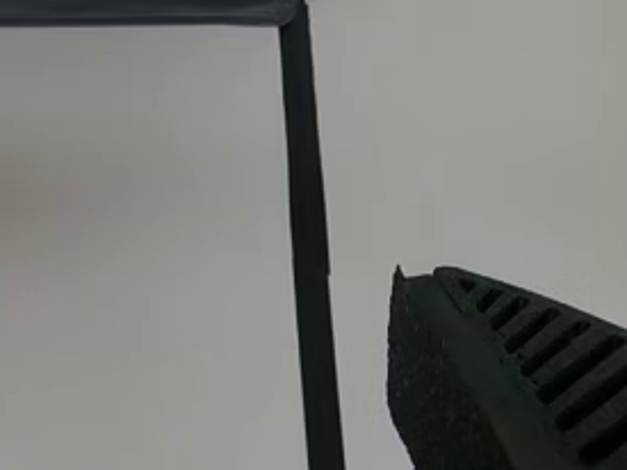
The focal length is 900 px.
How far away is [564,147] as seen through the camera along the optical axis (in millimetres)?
544

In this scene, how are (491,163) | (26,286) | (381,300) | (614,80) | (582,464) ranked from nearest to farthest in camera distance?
(582,464)
(26,286)
(381,300)
(491,163)
(614,80)

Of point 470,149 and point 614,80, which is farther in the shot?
point 614,80

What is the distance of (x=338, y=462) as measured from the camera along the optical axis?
437mm

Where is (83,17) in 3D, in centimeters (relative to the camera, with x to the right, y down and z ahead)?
(-13.3, -12.7, 50.8)

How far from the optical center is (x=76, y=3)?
49.8 centimetres

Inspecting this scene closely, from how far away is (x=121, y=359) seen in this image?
43.5 cm

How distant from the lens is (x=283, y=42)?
53.8cm

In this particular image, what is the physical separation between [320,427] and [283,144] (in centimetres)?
15.9

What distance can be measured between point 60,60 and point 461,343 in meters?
0.447

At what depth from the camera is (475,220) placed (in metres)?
0.511

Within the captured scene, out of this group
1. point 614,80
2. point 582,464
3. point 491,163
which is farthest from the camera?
point 614,80

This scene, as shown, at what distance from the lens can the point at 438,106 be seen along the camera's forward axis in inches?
21.25

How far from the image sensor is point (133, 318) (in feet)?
1.462

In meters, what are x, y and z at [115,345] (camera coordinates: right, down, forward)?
(-0.098, 0.055, 0.437)

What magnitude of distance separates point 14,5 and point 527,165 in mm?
305

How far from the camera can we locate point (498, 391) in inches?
3.66

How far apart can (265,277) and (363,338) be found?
0.059m

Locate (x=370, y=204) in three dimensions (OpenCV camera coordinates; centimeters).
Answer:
(2.9, -1.7, 50.2)

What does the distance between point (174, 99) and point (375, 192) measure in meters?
0.124

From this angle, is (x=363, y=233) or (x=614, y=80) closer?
(x=363, y=233)

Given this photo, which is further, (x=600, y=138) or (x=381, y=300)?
(x=600, y=138)

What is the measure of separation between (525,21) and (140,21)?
23.7cm
